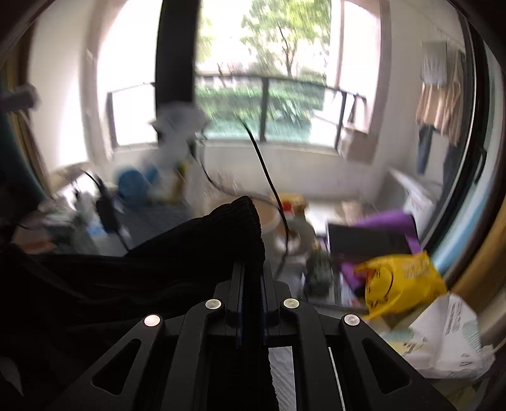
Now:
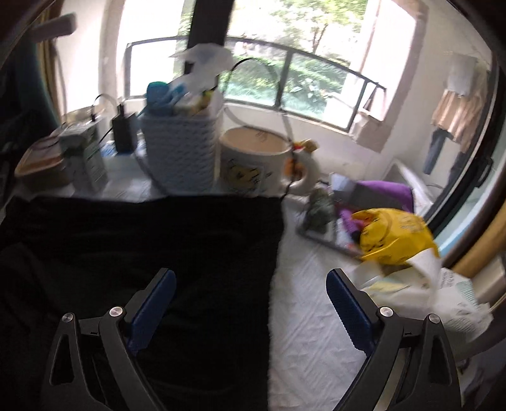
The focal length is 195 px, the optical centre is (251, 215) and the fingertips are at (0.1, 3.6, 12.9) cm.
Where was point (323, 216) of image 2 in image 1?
[323, 285]
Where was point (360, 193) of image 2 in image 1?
[359, 238]
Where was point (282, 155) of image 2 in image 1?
[273, 228]
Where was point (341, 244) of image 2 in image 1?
[345, 303]
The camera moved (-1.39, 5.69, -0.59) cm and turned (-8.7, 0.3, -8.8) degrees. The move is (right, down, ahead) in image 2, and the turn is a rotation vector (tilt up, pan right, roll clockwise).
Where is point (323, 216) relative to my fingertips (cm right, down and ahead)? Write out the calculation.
Same point in image 1: (323, 285)
Lens distortion: too large to triangulate
Estimated depth ≈ 21.6 cm
Right of the camera ≈ 8.3 cm
Down from the camera ≈ 0.1 cm
Offset = (right, down, depth) - fingertips = (8.3, 0.1, 21.6) - (0.1, 3.6, 12.9) = (8.2, -3.5, 8.7) cm
Would closing now pinch that exact spot? no
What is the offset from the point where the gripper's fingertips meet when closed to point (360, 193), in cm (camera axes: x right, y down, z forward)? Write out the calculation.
Same point in image 1: (359, 238)
Lens distortion: too large to triangulate
Estimated depth ≈ 28.4 cm
Right of the camera ≈ 17.9 cm
Down from the camera ≈ -3.8 cm
Offset = (right, down, depth) - fingertips = (17.9, -3.8, 28.4) - (0.1, 3.6, 12.9) = (17.8, -7.4, 15.5) cm
Would closing now pinch that exact spot? no
